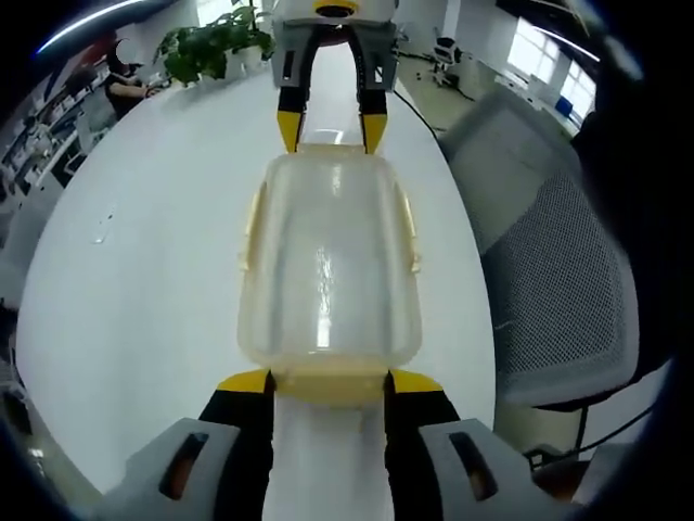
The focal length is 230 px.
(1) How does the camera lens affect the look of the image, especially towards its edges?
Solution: Fisheye distortion with dark corners
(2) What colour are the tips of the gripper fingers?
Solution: Yellow
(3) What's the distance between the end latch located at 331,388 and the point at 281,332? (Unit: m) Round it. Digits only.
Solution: 0.07
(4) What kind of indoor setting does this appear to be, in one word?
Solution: Office
